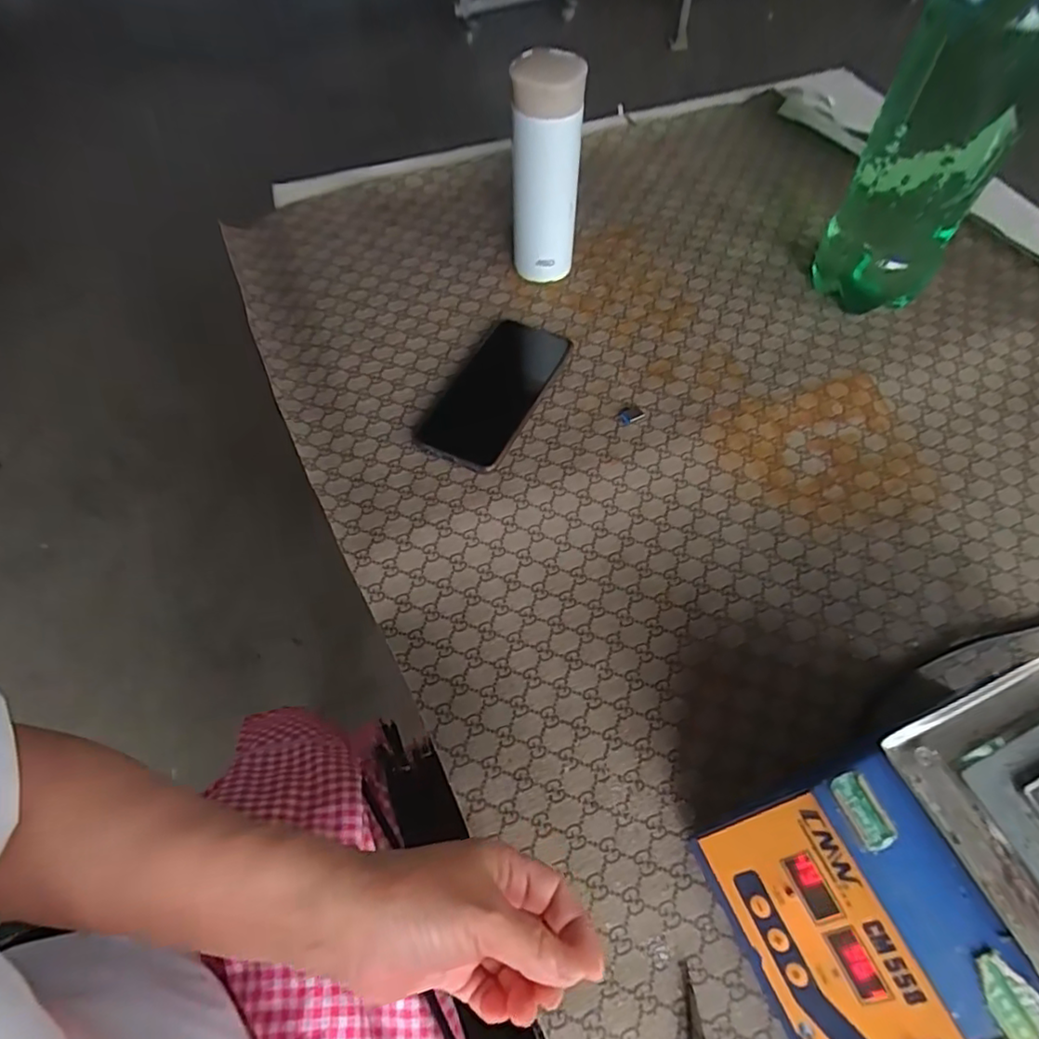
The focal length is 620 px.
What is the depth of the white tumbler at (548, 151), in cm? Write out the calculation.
Opposite edges: (548, 47), (548, 283)
Physical size parallel to the image plane: about 21.7 cm
Size in the image = 283 - 47 = 236 px
Depth = focal length * physical size / size in the image = 620 * 21.7 / 236 = 57.0 cm
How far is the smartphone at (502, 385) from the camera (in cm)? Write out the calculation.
Opposite edges: (538, 328), (446, 458)
Physical size parallel to the image plane: about 14.2 cm
Size in the image = sqrt((538 - 446)^2 + (458 - 328)^2) = 159 px
Depth = focal length * physical size / size in the image = 620 * 14.2 / 159 = 55.4 cm
